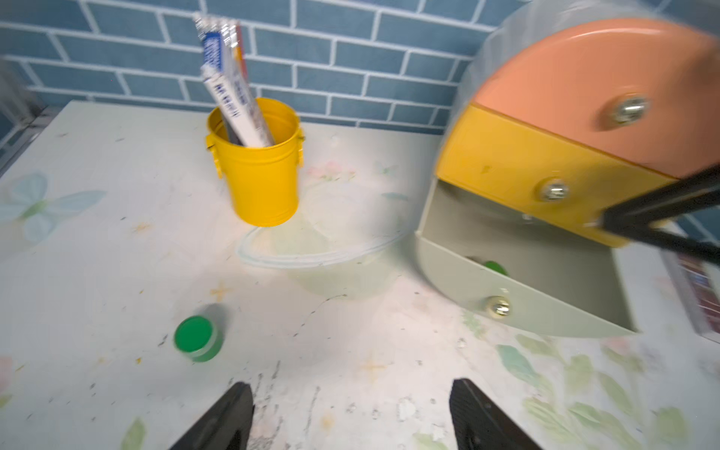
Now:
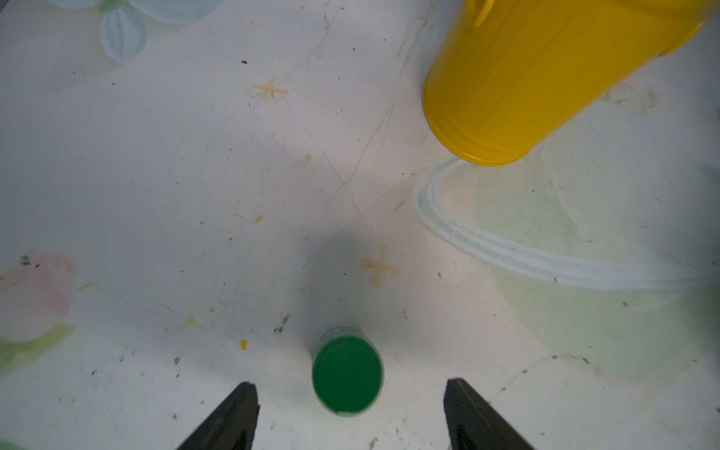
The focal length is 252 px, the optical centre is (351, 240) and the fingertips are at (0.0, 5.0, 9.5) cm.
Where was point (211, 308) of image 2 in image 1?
[114, 348]
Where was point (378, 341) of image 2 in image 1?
[225, 327]
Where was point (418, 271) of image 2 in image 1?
[244, 285]
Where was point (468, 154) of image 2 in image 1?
[261, 223]
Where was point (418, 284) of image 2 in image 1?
[245, 291]
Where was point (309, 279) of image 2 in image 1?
[177, 311]
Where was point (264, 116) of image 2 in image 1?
[139, 240]
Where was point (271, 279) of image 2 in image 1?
[153, 320]
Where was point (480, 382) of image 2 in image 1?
[289, 326]
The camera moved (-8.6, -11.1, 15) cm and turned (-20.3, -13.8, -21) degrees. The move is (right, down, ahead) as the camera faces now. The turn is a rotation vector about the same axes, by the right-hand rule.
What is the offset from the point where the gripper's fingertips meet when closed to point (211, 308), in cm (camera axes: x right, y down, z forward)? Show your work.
In image 1: (114, 348)
Lens distortion: small
Without the rotation = (114, 348) rotated by (20.3, 13.8, 21) degrees = (209, 182)
Parallax in y = 182 - 308 = -126 px
Pixels from centre = 182 - 240 = -58 px
Depth = (focal length · move down - pixels from centre · move ahead) / parallax = (252 · (-11.1) - (-58) · 15) / (-126) = (-2797.2 - (-870)) / (-126) = -1927.2 / (-126) = 15.3 cm
Right of the camera ≈ -8.5 cm
Down from the camera ≈ 3.8 cm
Offset = (right, down, depth) - fingertips = (-8.5, 3.8, 15.3) - (0.0, 5.0, 9.5) = (-8.5, -1.2, 5.8) cm
Between the fingers? no
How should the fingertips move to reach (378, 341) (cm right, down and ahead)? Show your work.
In image 1: (225, 327)
Lens distortion: small
Without the rotation = (225, 327) rotated by (20.3, 13.8, 21) degrees = (291, 198)
Parallax in y = 198 - 341 = -143 px
Pixels from centre = 198 - 240 = -42 px
Depth = (focal length · move down - pixels from centre · move ahead) / parallax = (252 · (-11.1) - (-42) · 15) / (-143) = (-2797.2 - (-630)) / (-143) = -2167.2 / (-143) = 15.2 cm
Right of the camera ≈ 1.6 cm
Down from the camera ≈ 5.6 cm
Offset = (right, down, depth) - fingertips = (1.6, 5.6, 15.2) - (0.0, 5.0, 9.5) = (1.6, 0.6, 5.7) cm
Between the fingers? no
